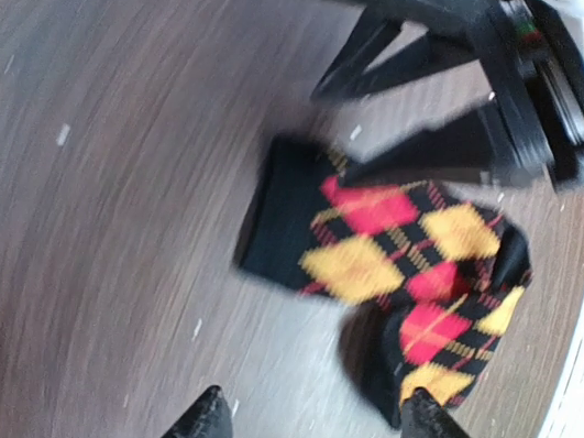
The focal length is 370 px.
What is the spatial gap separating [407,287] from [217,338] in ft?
0.347

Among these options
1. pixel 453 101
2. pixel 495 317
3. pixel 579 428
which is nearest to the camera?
pixel 495 317

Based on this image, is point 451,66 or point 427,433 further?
point 451,66

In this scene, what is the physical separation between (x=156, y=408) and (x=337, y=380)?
9.7 centimetres

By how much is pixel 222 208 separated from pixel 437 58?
0.122m

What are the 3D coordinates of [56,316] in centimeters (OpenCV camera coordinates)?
(-11.2, 4.6, 14.8)

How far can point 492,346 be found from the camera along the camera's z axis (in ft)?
0.638

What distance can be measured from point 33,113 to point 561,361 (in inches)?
16.70

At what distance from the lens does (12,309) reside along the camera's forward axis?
141 millimetres

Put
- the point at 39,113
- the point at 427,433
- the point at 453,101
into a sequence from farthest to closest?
the point at 453,101, the point at 39,113, the point at 427,433

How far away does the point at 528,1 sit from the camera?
81 millimetres

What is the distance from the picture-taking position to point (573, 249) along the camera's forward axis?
26.1 centimetres

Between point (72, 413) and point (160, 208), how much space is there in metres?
0.115

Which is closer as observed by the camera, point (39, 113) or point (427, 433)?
point (427, 433)

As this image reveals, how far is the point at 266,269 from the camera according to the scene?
17.8cm

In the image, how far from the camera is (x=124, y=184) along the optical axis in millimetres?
161

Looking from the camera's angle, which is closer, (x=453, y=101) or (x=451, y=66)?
(x=451, y=66)

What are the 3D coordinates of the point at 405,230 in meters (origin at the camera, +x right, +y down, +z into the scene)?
(0.062, 0.006, 0.196)

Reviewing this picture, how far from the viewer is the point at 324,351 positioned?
188 millimetres

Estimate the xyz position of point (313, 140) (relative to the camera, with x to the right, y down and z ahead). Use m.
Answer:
(0.011, -0.041, 0.189)

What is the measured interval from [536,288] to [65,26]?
356 mm

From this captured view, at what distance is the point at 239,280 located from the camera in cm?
17.6

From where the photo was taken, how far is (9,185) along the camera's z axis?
5.62 inches
